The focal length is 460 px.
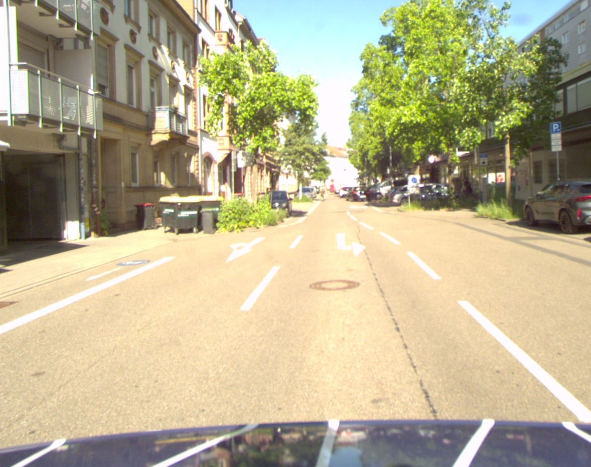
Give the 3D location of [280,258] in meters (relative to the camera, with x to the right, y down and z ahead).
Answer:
(-0.28, 0.56, 11.04)

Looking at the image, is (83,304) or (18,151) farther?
(18,151)

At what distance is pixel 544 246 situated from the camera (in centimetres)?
1124

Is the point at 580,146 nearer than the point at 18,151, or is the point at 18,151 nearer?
the point at 18,151

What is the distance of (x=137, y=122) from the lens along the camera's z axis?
19101 millimetres

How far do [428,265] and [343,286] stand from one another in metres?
2.46

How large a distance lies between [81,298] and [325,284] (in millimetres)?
4120

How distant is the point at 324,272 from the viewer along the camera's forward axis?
8901 mm

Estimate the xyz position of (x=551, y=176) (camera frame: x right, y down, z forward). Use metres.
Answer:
(16.11, -3.54, 27.00)

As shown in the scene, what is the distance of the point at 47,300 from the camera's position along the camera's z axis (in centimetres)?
822

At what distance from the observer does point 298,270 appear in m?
9.32

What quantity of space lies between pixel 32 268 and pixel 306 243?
679 centimetres

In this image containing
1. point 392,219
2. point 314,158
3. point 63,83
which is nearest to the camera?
point 63,83

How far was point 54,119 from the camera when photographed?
454 inches

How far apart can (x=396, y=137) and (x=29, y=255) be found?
19998mm

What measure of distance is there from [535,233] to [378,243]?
5755 millimetres

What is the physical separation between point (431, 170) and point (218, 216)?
1937 inches

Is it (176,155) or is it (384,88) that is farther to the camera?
(384,88)

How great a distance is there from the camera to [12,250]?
14120 mm

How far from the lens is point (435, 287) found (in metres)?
7.27

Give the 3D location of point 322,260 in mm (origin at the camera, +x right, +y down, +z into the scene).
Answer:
(652, 576, 10232)

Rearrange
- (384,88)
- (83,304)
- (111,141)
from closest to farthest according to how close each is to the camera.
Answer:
(83,304) → (111,141) → (384,88)

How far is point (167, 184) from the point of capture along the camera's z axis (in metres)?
22.5
